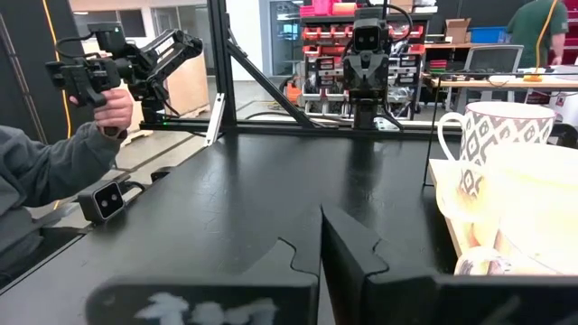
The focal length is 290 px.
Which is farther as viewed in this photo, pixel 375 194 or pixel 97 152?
pixel 97 152

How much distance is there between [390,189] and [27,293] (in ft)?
1.444

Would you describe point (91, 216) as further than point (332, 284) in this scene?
Yes

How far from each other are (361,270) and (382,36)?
549 mm

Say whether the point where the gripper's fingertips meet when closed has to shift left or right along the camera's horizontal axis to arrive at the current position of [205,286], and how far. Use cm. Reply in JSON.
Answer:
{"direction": "left", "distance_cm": 2.1}

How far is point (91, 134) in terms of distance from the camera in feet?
2.071

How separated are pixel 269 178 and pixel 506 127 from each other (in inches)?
12.62

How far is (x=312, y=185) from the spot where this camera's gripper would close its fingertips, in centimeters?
35.1

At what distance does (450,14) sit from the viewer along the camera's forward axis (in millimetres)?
2329

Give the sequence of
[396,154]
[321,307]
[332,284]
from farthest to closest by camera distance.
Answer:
[396,154] > [321,307] > [332,284]

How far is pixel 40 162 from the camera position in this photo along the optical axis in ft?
2.121

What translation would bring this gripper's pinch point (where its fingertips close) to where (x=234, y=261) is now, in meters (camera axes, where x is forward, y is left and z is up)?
(0.203, 0.071, -0.083)

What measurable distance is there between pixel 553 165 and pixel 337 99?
146.7 cm

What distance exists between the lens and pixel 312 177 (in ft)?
1.592

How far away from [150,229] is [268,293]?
0.374 m

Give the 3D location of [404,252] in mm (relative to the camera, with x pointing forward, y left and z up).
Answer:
(320, -121, -94)

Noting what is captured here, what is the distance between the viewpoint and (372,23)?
0.525 metres

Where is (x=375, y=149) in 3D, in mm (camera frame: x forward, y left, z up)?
(595, -167, 32)

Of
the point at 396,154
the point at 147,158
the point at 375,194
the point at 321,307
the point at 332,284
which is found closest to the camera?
the point at 332,284

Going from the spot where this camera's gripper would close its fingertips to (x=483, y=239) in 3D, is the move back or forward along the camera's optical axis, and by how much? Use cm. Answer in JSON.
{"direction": "forward", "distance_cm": 12.2}

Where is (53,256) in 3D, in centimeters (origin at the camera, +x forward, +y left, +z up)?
(32.1, 26.0, -10.0)

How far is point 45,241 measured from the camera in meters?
0.637

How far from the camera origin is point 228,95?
682mm

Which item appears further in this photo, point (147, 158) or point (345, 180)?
point (147, 158)

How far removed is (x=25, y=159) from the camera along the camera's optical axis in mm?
622

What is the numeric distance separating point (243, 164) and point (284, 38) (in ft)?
11.943

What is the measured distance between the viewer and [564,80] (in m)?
1.399
